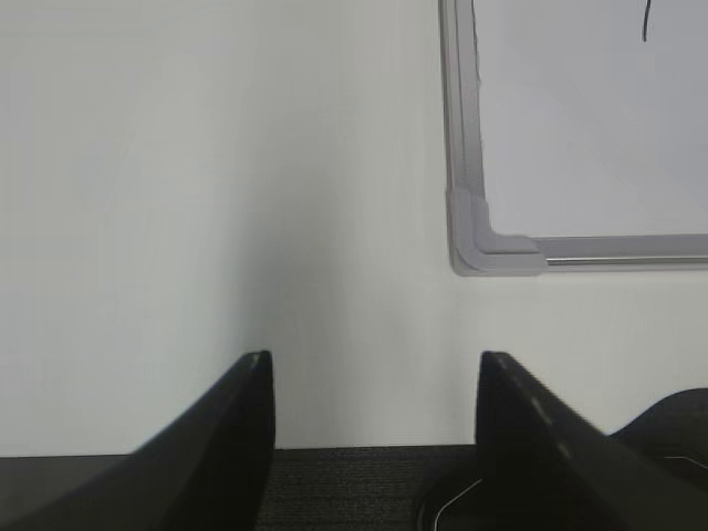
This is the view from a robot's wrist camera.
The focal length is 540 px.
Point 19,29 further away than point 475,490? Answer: yes
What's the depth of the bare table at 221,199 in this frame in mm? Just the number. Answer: 328
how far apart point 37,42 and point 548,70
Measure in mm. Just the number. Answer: 330
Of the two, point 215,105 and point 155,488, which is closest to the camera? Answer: point 155,488
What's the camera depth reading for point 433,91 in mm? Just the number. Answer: 334
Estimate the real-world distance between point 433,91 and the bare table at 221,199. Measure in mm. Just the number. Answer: 144
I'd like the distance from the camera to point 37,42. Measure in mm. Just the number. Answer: 365
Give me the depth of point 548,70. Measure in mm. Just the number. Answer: 326
